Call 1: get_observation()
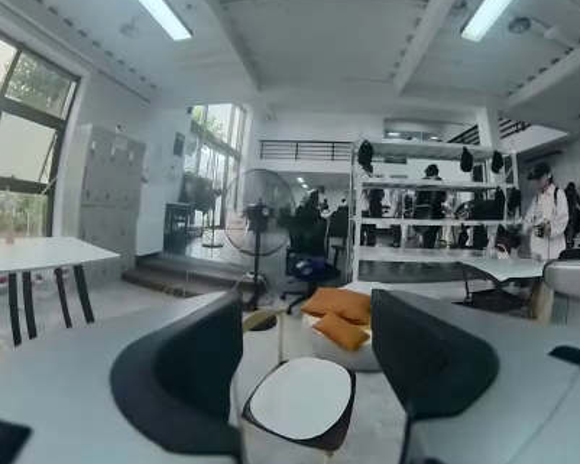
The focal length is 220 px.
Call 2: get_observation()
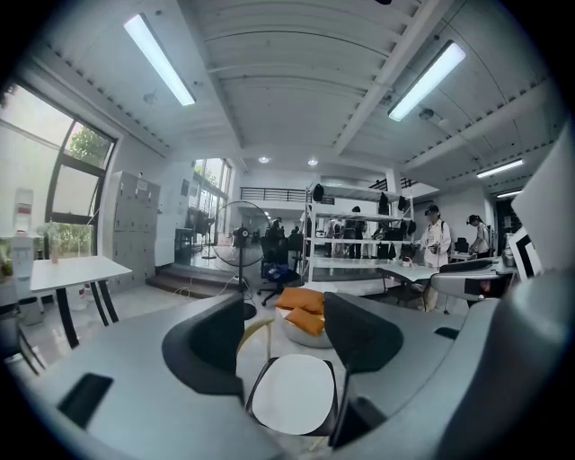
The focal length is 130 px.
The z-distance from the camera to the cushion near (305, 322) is 1.13 m.
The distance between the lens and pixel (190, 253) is 3.34 m.
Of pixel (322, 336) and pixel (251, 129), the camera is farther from pixel (251, 129).
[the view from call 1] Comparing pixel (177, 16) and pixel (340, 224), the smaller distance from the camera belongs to pixel (177, 16).
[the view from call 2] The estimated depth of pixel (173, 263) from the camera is 2.64 m.
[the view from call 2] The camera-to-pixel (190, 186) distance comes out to 3.73 m.
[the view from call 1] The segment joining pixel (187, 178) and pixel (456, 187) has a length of 5.04 m.
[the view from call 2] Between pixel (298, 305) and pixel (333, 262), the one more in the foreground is pixel (298, 305).
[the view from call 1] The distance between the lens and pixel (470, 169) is 1.98 m.
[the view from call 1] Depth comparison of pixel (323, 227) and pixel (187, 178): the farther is pixel (187, 178).
